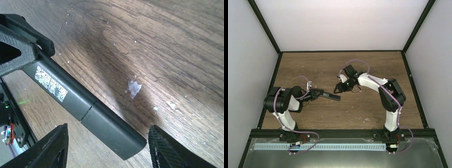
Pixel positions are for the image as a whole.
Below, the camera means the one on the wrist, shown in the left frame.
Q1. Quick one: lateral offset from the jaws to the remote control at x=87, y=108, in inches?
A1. left by 1.0

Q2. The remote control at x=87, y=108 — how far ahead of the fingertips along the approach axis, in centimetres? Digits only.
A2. 3.6

